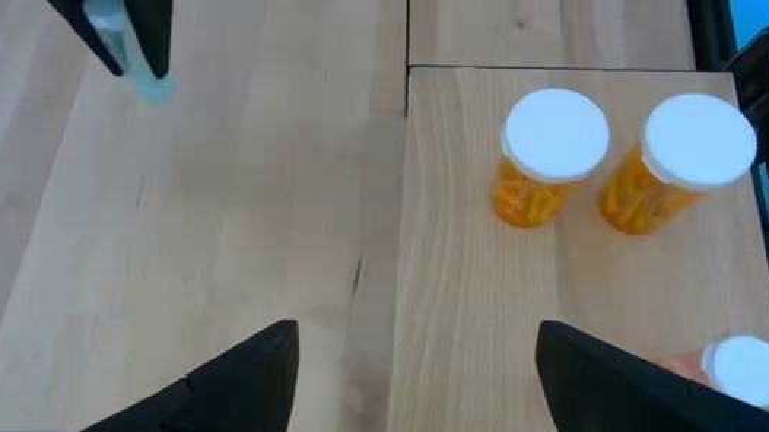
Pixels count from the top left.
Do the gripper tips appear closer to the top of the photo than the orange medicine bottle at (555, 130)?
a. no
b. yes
a.
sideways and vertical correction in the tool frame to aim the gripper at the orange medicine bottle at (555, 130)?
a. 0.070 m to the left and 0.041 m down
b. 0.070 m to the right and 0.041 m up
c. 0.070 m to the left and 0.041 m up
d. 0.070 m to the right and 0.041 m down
b.
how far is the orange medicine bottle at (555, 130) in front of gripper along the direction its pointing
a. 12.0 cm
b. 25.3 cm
a.
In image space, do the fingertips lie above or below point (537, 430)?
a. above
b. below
a.
